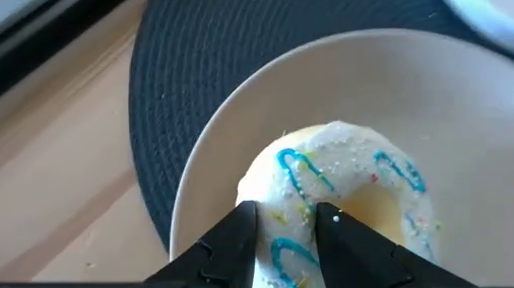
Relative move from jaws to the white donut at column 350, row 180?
right 0.02 metres, up 0.01 metres, forward 0.00 metres
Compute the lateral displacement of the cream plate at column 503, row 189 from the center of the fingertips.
right 0.11 metres
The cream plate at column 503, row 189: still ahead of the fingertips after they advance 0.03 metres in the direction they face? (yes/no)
yes
